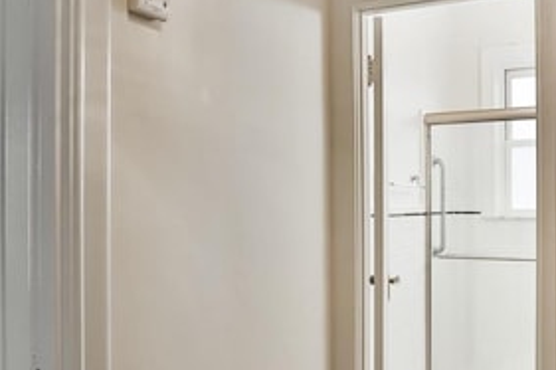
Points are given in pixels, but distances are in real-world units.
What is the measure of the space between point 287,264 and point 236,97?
0.65 meters

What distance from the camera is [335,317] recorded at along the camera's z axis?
2714mm

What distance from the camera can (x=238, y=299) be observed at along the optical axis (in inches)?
82.6

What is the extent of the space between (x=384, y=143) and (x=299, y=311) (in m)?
0.85

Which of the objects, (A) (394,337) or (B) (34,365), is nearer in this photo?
(B) (34,365)

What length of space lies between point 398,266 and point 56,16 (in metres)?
2.63

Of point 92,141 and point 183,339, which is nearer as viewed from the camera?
point 92,141

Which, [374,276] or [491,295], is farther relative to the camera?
[491,295]

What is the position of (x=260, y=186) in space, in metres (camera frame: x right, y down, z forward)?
(-0.06, 0.01, 2.24)

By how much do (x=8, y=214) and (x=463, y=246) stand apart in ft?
10.8

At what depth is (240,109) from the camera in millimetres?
2143

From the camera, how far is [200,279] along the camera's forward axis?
192 centimetres

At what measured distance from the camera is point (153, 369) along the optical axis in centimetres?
171

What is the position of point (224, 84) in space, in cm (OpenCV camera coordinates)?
(-16, -31, 206)

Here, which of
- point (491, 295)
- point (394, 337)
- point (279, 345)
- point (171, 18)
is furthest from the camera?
point (491, 295)

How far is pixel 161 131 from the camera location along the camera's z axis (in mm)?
1773

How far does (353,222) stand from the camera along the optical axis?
2698 mm

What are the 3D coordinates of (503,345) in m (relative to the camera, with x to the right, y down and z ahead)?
(1.43, 1.02, 4.16)

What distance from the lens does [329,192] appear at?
8.94ft

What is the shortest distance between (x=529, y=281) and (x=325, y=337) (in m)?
2.01

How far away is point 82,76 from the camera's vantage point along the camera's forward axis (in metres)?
1.49

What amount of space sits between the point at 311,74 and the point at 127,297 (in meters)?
1.31

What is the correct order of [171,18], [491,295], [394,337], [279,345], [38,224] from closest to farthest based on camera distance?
[38,224] < [171,18] < [279,345] < [394,337] < [491,295]
